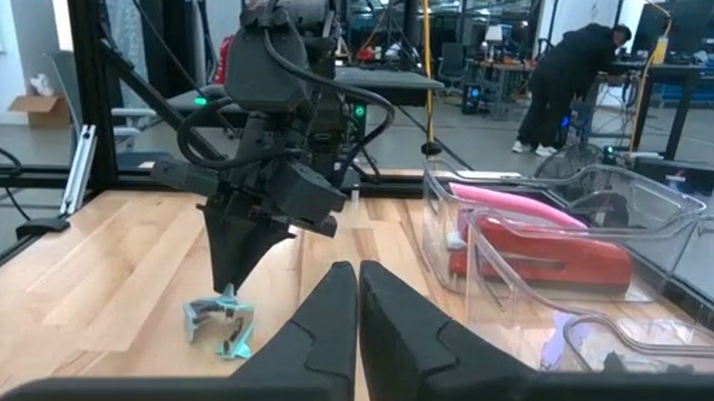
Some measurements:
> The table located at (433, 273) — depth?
Approximately 53.1 centimeters.
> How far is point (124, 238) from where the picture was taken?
56.7 centimeters from the camera.
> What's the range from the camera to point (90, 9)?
Estimated at 64.4 centimeters.
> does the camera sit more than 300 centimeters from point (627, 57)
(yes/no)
yes
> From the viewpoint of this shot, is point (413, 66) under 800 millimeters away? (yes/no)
no
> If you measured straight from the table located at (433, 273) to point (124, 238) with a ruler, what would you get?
I'd say 38.6 centimeters.
